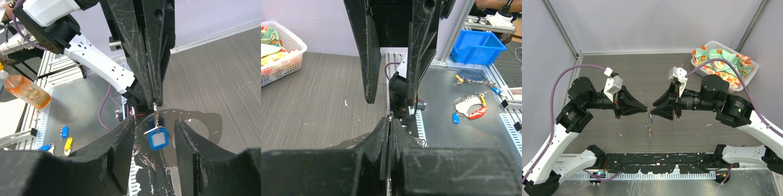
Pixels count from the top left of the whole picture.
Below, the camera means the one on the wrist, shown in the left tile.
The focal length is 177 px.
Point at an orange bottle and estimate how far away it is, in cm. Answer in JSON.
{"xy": [25, 91], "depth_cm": 67.2}
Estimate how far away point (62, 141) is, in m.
0.657
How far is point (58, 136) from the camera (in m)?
0.672
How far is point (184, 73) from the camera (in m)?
0.684
